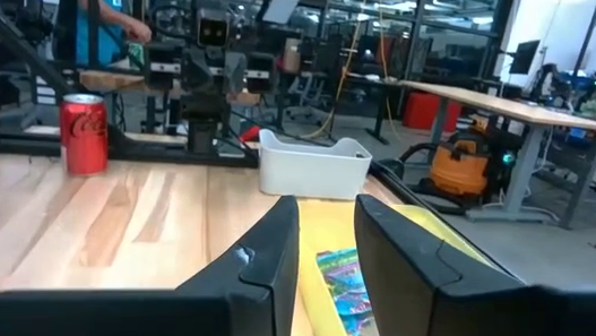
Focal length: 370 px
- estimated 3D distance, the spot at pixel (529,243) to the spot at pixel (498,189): 0.66 m
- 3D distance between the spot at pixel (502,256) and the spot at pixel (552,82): 2.16 m
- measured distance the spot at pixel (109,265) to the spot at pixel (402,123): 5.25 m
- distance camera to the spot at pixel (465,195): 3.04 m
